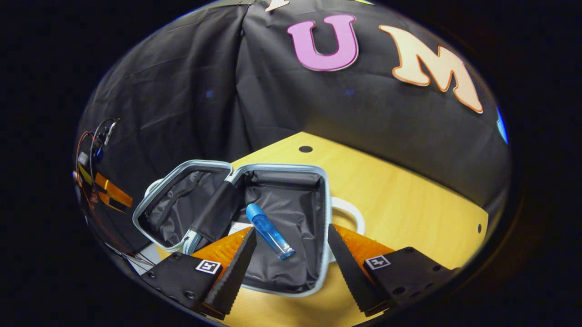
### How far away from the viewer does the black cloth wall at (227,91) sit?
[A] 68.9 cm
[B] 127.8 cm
[A] 68.9 cm

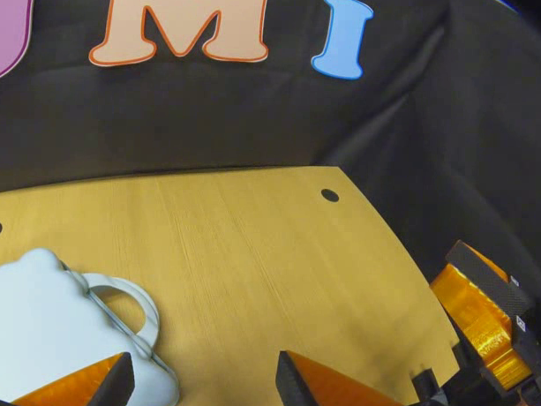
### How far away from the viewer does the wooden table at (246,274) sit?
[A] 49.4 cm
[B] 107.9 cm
[A] 49.4 cm

